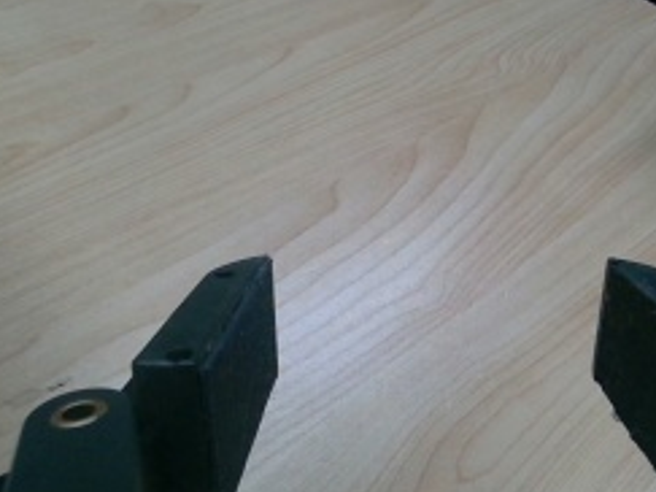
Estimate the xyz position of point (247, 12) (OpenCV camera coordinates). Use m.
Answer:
(-0.046, -0.137, 0.354)

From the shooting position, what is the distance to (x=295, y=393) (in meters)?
0.203

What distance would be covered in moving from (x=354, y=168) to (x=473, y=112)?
8.4 cm

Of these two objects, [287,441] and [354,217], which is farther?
[354,217]

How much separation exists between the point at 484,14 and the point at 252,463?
322 millimetres

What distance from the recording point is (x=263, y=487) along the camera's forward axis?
181 mm

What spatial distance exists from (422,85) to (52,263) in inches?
8.14

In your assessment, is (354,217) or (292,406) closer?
(292,406)

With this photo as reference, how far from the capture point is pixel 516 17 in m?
0.386

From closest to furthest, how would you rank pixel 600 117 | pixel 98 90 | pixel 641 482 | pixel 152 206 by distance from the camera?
pixel 641 482 < pixel 152 206 < pixel 98 90 < pixel 600 117

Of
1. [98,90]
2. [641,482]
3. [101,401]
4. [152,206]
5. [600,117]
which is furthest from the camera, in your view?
[600,117]

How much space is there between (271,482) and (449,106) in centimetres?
21.6

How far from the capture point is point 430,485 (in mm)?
186

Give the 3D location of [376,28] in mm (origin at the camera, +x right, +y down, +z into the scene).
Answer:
(30, -131, 357)

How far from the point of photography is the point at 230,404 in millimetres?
78

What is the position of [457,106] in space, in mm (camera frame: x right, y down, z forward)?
(71, -75, 316)

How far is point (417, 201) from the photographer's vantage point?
267 mm

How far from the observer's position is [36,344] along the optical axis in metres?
0.207

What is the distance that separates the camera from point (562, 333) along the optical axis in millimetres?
228

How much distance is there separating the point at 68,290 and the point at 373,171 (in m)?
0.138

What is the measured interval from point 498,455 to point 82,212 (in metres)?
0.185

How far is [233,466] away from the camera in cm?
7.9

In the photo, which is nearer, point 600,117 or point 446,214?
point 446,214
